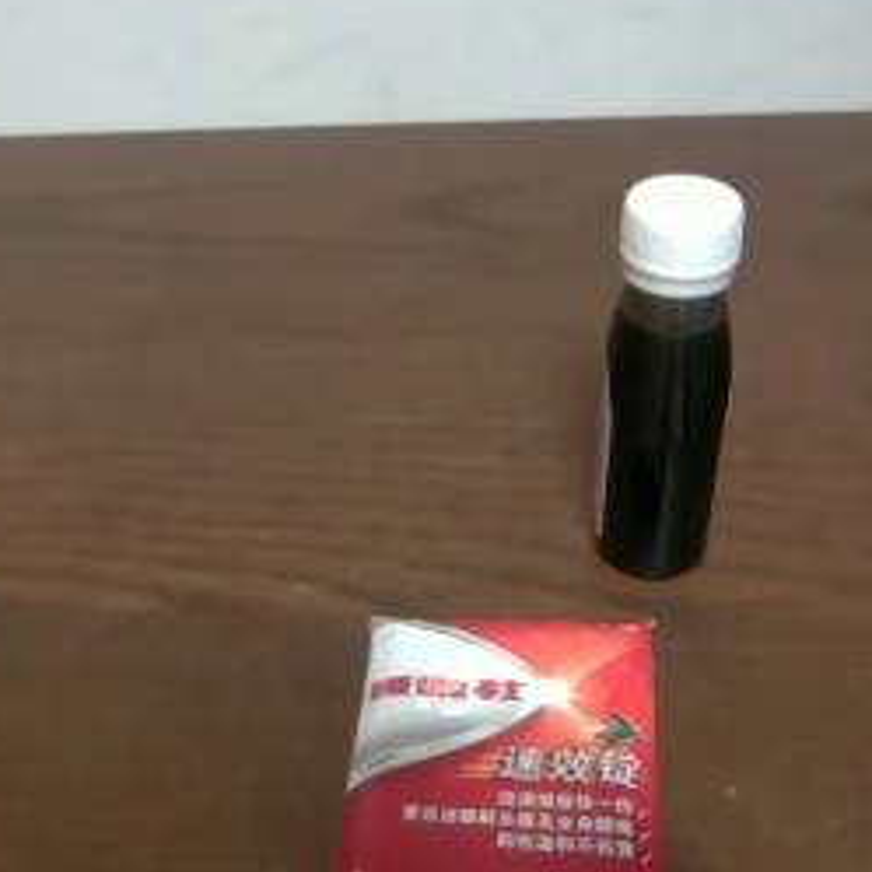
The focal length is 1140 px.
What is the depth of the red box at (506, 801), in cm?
20.5
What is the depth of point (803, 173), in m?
0.526
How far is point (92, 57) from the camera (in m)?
0.588
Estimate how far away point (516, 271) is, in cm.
47.1
